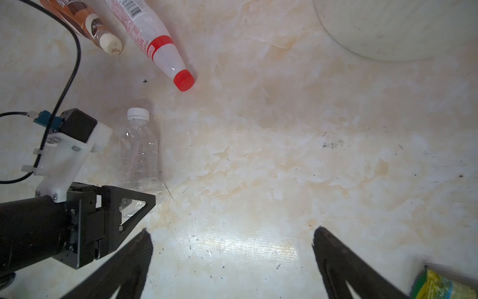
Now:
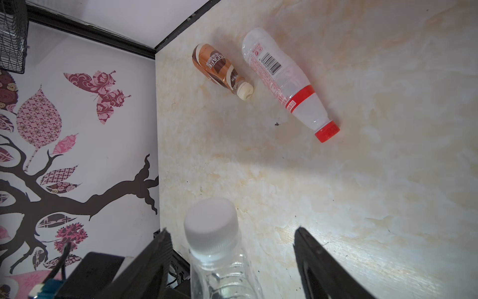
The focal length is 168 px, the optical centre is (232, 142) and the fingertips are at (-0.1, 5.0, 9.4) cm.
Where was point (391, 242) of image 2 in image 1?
[229, 168]
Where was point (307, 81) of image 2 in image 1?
[166, 32]
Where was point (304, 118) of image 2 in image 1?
[164, 66]
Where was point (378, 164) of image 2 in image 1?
[220, 107]
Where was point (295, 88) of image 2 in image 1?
[154, 33]
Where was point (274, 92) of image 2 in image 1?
[134, 37]
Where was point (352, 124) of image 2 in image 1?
[204, 77]
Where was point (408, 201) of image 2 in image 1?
[238, 131]
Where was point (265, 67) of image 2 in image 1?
[125, 10]
